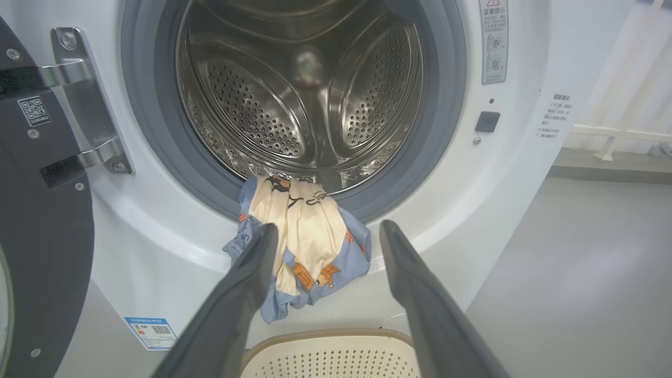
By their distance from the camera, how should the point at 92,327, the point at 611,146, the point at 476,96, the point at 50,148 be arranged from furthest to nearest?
the point at 611,146, the point at 92,327, the point at 476,96, the point at 50,148

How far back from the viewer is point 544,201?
1.016 m

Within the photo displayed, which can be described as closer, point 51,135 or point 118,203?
point 51,135

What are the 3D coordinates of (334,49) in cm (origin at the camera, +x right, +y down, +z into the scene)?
(-0.3, -28.0, 53.4)

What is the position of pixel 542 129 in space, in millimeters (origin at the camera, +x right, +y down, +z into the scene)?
(220, -58, 268)

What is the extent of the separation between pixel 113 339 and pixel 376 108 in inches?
28.18

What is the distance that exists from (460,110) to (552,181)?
1.241 meters

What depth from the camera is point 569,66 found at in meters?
0.235

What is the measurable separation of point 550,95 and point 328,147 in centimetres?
45.8

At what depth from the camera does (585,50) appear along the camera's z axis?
0.227m

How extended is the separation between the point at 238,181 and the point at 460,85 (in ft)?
1.003

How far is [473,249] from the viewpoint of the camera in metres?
0.362

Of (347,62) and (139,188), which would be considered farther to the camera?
(347,62)

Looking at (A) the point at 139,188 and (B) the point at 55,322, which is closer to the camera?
(B) the point at 55,322

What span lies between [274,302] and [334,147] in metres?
0.426

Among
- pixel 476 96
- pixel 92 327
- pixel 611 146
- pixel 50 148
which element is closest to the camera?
pixel 50 148

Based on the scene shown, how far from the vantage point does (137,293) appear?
0.354 meters

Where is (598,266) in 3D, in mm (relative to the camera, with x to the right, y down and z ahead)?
(775, 245, 723)

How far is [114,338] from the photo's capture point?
46.0cm

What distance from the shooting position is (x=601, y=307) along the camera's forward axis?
0.602 metres

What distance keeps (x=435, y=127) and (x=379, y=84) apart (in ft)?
1.163

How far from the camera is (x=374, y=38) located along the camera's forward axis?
0.532 metres

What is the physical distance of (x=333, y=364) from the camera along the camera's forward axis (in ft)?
1.353
